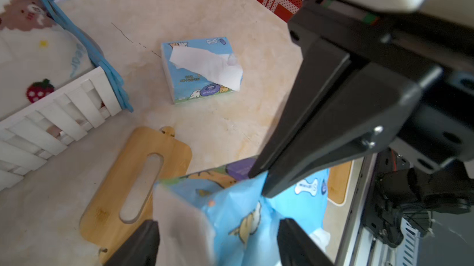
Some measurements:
The sideways correction needed to align the end effector with the light-blue tissue pack at pixel column 243, row 215 is 13 mm right.
